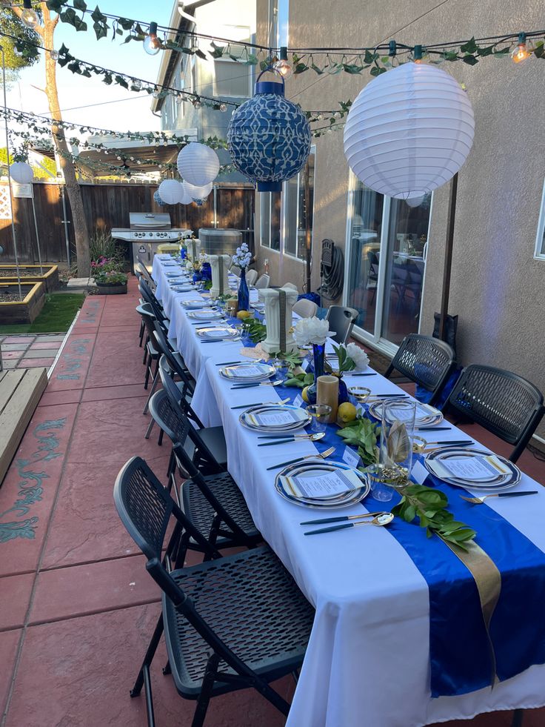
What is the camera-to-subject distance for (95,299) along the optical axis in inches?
356

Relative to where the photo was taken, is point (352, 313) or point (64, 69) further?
point (352, 313)

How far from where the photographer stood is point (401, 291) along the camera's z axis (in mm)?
5219

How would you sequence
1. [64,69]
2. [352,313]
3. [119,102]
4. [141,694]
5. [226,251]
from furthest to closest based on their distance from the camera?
1. [119,102]
2. [226,251]
3. [352,313]
4. [64,69]
5. [141,694]

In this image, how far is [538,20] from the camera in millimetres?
3184

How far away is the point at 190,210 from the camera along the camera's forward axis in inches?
520

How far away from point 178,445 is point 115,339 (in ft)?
15.8

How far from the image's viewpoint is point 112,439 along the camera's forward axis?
145 inches

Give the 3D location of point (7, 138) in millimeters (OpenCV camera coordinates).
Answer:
(-4035, -3422, 7863)

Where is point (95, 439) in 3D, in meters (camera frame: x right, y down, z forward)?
(-1.27, 0.54, 3.71)

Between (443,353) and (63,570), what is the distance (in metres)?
2.15

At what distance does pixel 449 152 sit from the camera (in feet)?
6.63

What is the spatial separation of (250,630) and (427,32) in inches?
189

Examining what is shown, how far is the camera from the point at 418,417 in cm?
210

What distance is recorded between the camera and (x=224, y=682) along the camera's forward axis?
132 cm

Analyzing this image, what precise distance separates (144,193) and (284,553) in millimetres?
13006

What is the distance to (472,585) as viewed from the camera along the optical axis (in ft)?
4.01

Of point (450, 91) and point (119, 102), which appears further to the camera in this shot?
point (119, 102)

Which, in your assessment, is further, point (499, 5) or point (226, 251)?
point (226, 251)

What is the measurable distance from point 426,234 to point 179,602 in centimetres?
411

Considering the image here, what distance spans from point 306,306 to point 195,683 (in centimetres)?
341

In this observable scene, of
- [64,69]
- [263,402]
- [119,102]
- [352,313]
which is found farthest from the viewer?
[119,102]

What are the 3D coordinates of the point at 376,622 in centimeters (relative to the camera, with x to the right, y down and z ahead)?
(23, 58, 117)
